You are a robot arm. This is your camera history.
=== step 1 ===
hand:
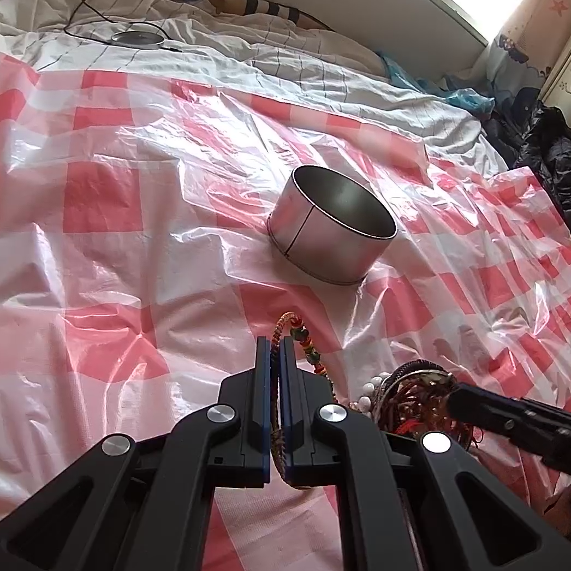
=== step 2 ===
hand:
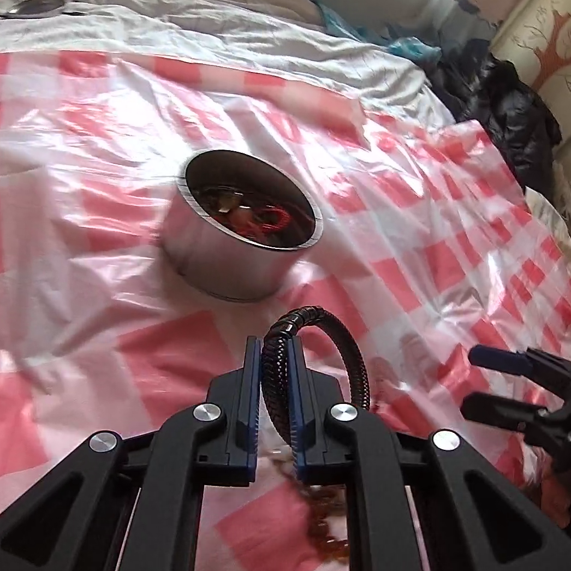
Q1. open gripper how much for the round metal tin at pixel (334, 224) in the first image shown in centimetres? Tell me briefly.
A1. Just about 9.0 centimetres.

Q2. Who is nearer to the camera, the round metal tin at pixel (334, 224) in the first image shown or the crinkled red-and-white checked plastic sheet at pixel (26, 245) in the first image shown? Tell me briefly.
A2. Looks like the crinkled red-and-white checked plastic sheet.

